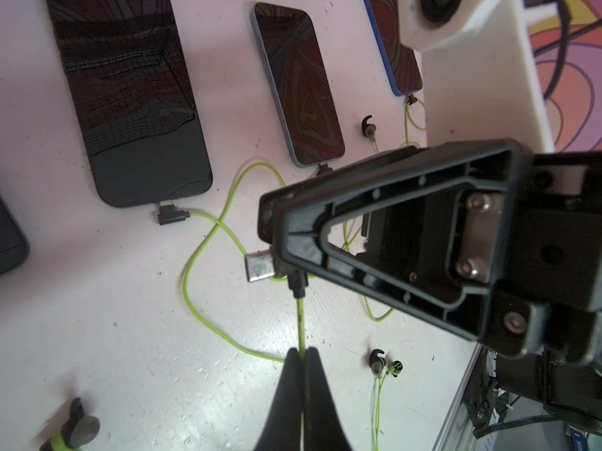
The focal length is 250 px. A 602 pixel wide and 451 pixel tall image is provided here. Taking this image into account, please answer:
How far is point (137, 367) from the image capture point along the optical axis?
0.159 metres

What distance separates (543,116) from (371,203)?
8.0cm

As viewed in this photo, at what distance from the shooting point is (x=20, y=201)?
137mm

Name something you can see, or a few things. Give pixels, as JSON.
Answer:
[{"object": "yellow-green earphone cable", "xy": [300, 323]}]

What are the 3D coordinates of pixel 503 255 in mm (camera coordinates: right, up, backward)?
(72, -10, -90)

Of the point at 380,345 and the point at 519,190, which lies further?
the point at 380,345

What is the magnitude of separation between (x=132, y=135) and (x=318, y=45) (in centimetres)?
20.8

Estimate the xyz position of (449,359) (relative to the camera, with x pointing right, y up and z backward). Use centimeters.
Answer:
(21.3, -18.0, -36.6)

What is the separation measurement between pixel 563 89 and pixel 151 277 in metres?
0.676

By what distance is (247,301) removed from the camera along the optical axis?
20.4 cm

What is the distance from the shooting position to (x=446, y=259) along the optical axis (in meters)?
0.091

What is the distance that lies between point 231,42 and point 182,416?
0.910 ft

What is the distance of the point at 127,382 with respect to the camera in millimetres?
155

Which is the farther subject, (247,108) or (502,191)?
(247,108)

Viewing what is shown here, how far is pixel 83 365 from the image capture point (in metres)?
0.145

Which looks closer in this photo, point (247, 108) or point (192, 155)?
point (192, 155)

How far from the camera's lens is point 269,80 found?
238 millimetres

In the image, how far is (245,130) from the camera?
0.220 m
